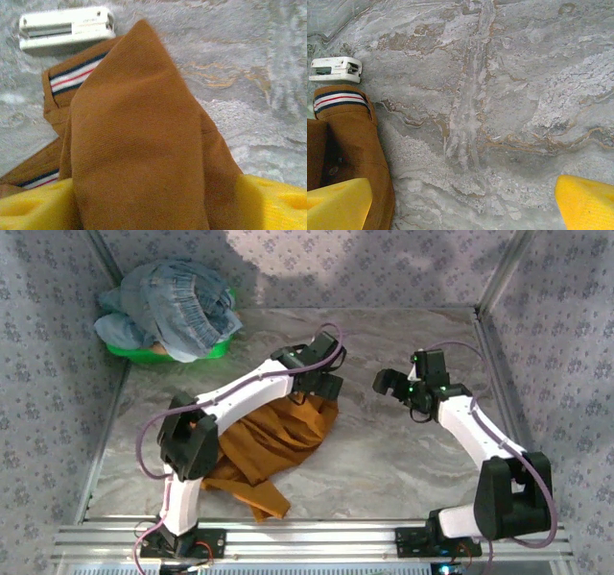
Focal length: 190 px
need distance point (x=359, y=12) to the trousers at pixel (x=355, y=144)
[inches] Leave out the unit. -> 9.4
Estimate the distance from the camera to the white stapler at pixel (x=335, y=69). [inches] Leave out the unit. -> 11.4
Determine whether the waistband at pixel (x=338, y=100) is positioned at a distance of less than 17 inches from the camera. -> Yes.
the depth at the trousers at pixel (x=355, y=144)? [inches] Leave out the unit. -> 8.7
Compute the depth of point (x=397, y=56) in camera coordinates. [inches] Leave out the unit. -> 10.7
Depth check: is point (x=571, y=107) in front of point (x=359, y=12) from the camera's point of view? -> Yes.
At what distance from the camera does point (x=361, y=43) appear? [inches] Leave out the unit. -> 12.2
